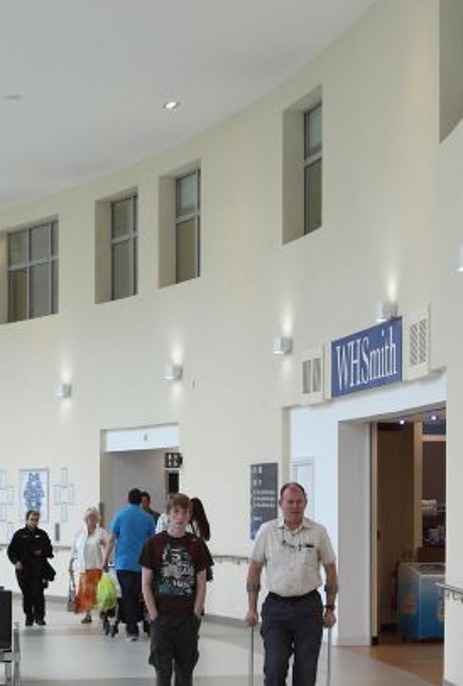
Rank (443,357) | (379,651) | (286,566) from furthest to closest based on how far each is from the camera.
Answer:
(379,651)
(443,357)
(286,566)

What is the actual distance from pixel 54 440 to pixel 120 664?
33.3 ft

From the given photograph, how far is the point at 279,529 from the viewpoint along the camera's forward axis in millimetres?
10094

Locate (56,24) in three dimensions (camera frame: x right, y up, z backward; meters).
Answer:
(-1.57, 2.86, -16.39)

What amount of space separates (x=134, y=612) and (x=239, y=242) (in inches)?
172

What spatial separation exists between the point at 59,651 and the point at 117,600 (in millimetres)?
1947

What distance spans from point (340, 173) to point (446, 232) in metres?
3.84

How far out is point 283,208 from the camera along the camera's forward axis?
736 inches

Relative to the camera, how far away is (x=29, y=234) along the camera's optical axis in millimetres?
26916

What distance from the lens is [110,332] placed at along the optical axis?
2387 cm

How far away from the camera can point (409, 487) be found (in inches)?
709

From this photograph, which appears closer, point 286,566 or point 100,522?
point 286,566

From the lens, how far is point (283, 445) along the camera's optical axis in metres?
18.7

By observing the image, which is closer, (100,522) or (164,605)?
(164,605)

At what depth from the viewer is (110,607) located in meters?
19.0

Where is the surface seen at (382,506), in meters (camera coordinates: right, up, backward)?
(1.49, -1.60, -17.96)

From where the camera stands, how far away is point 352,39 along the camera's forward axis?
54.0 ft

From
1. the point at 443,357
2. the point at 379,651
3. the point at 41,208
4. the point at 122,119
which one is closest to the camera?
the point at 443,357

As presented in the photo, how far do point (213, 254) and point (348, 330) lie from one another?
481 centimetres

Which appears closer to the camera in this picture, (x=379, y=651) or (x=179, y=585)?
(x=179, y=585)

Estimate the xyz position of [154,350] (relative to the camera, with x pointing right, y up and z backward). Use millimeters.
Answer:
(-950, -93, -22635)

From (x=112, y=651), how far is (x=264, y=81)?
19.8ft

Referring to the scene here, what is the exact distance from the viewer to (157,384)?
22.6m
